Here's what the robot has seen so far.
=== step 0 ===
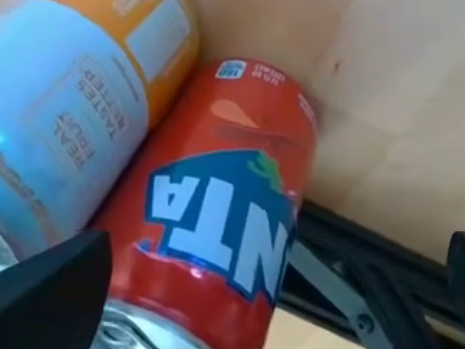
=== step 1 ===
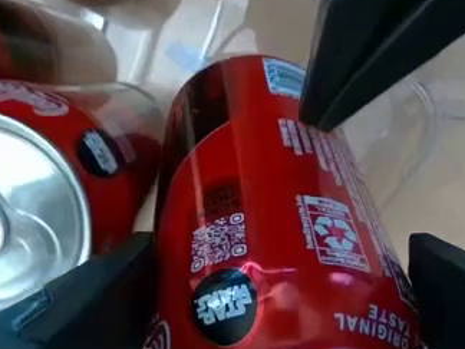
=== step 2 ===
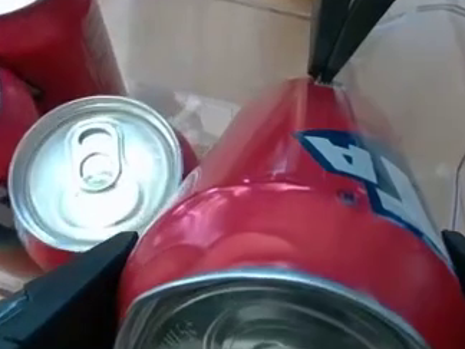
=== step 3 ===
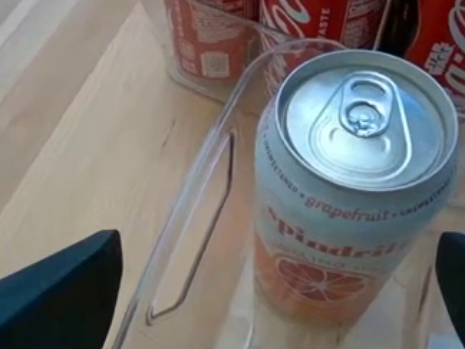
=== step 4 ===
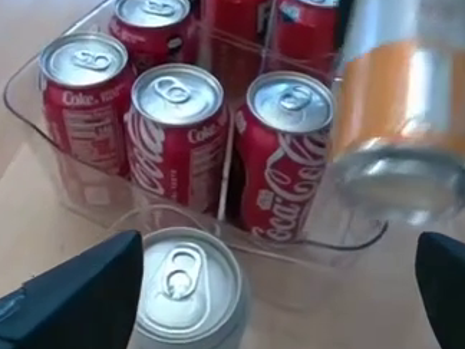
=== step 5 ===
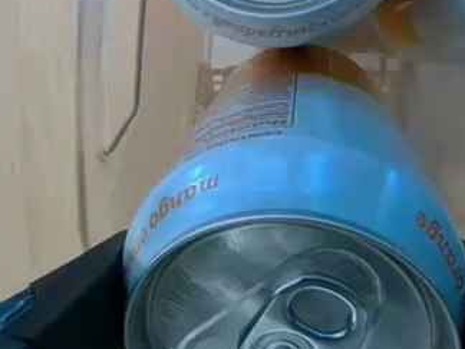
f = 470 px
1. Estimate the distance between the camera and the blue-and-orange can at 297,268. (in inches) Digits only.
2.9
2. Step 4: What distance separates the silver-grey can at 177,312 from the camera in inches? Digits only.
7.5
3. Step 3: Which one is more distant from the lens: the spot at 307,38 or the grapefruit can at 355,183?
spot at 307,38
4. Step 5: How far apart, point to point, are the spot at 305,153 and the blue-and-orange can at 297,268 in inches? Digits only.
0.7
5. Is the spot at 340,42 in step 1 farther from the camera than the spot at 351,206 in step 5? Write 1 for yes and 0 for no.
1
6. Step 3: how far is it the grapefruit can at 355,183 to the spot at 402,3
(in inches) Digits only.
5.3
